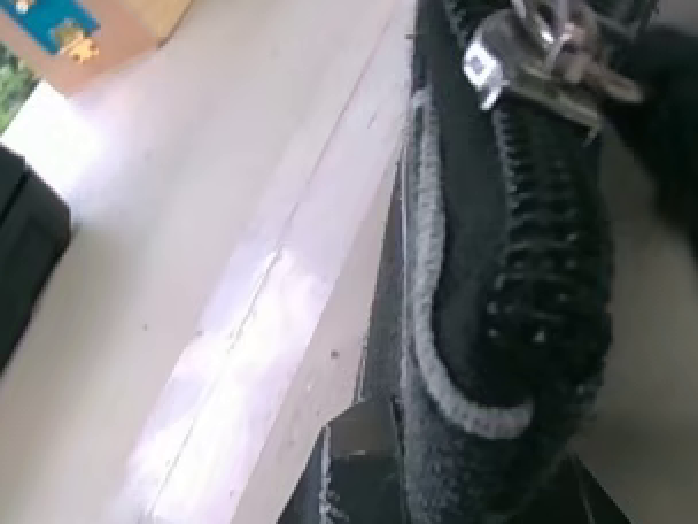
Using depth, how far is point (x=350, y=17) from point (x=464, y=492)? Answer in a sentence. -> The distance from point (x=350, y=17) to point (x=464, y=492) is 0.277 m.
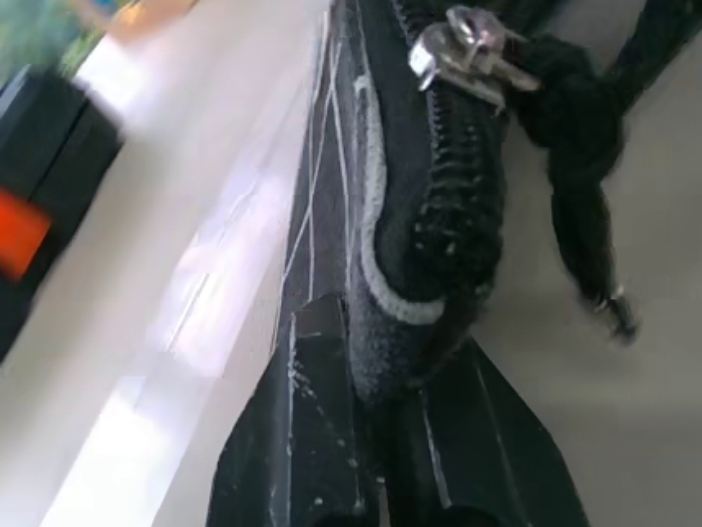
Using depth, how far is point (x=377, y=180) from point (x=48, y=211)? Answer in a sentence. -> The distance from point (x=377, y=180) to point (x=48, y=211) is 0.277 m.
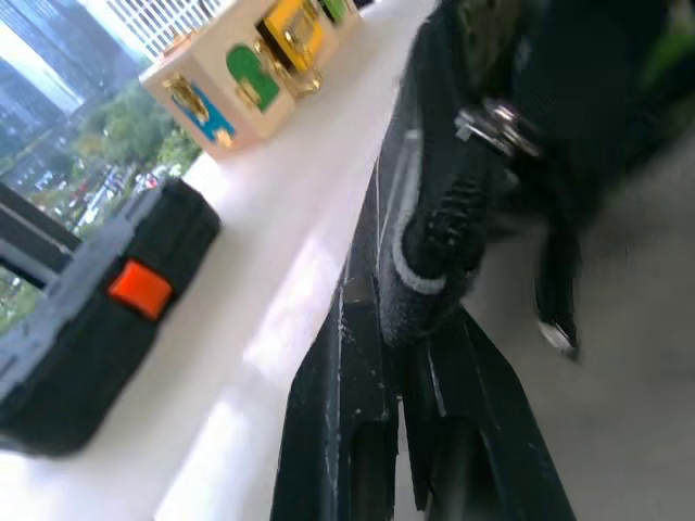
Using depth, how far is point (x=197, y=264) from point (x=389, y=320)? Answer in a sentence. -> The distance from point (x=197, y=264) to point (x=389, y=320) is 0.304 m.
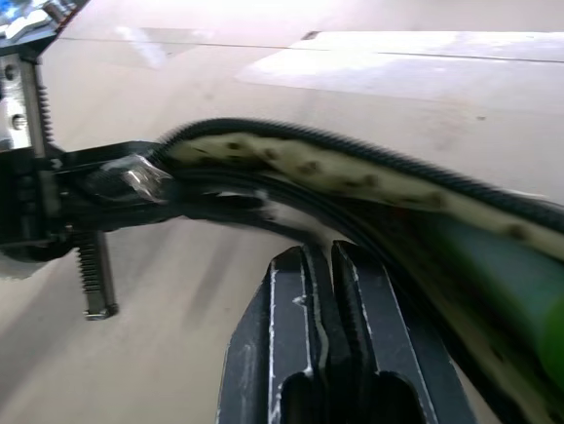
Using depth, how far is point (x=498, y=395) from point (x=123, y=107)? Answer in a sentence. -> The distance from point (x=498, y=395) to point (x=123, y=107) is 0.348 m.
